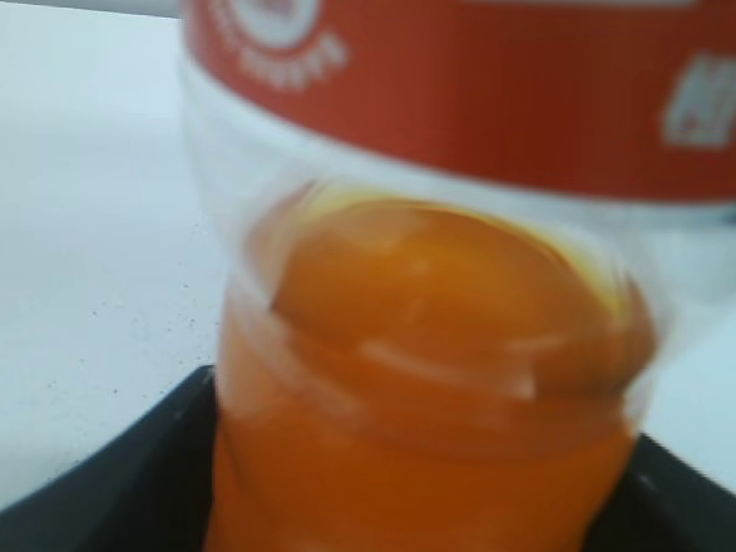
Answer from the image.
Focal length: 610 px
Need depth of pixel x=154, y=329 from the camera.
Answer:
18.6 centimeters
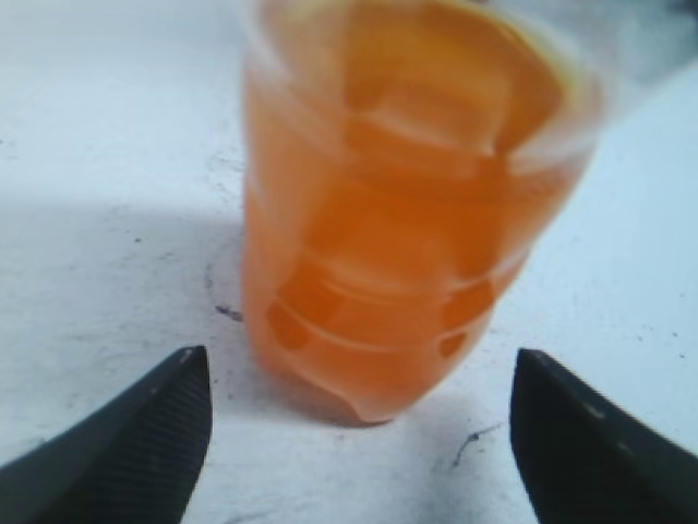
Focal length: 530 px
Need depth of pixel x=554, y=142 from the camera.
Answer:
20.9 centimeters
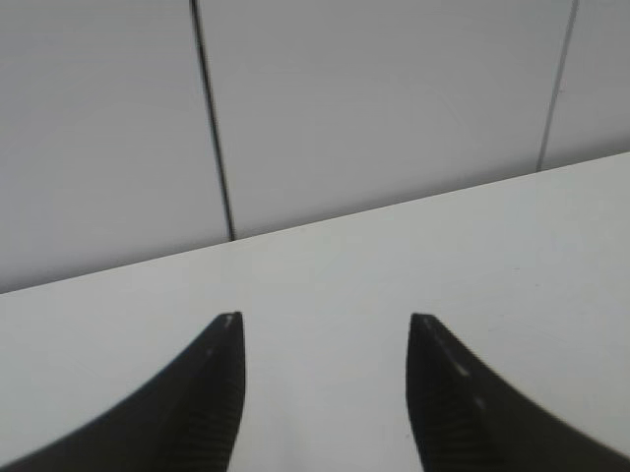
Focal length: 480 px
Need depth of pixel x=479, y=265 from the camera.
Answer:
43.7 centimeters
